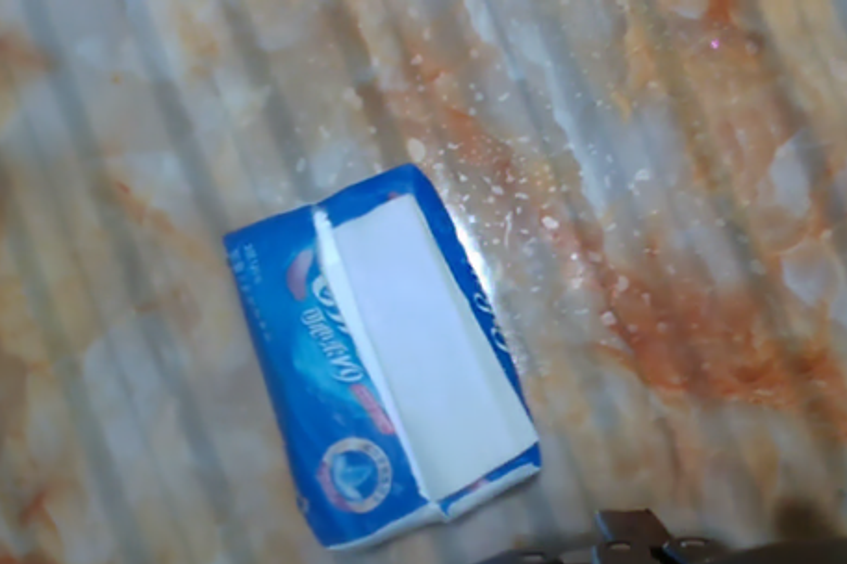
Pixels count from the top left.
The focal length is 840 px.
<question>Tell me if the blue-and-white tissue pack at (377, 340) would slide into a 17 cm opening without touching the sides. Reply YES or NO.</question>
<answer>YES</answer>
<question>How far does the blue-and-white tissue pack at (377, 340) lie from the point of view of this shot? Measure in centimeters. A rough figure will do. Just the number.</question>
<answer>33</answer>
